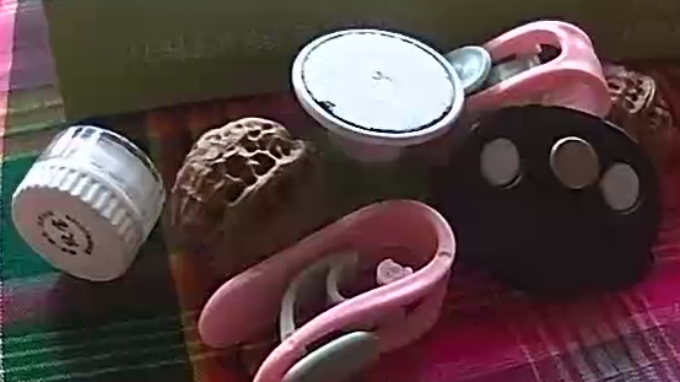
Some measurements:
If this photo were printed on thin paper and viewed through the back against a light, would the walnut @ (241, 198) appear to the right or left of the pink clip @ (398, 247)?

Right

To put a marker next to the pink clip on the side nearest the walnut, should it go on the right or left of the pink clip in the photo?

Left

